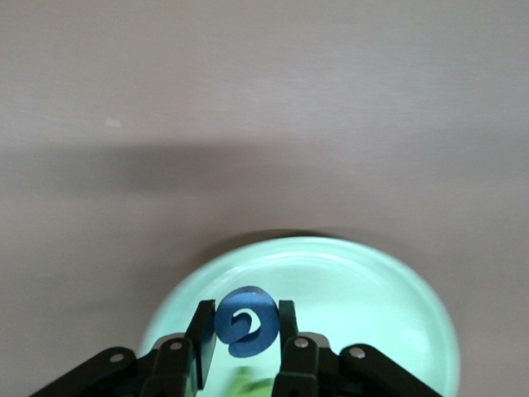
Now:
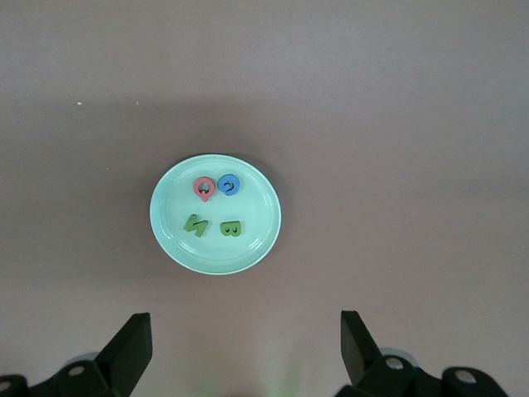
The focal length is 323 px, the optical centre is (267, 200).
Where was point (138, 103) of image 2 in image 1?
[116, 124]
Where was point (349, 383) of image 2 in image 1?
on the gripper
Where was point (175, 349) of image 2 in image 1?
out of view
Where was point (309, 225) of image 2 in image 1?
[498, 375]
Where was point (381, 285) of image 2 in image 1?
out of view
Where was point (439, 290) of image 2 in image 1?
out of view
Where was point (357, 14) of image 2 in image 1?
out of view
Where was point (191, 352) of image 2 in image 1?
out of view
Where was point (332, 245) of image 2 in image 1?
out of view
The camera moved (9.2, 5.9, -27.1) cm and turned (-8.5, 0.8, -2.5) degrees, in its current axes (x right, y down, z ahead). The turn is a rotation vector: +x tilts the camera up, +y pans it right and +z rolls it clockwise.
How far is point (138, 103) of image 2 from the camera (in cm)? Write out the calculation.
Same point in image 1: (116, 124)
Lens distortion: small
With the camera's turn undone = (116, 124) rotated by (8.5, -0.8, 2.5) degrees = (108, 63)
Disparity in y = 63 − 103 = -40 px
Pixels from centre = 63 − 200 = -137 px
Depth = (focal length × move down − pixels from centre × move ahead) / disparity = (323 × 5.9 − (-137) × (-27.1)) / (-40) = (1905.7 − 3712.7) / (-40) = -1807 / (-40) = 45.2 cm
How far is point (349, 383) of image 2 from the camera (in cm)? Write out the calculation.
Same point in image 1: it moves with the camera, so can't triangulate
Depth by eye ≈ 64.4 cm
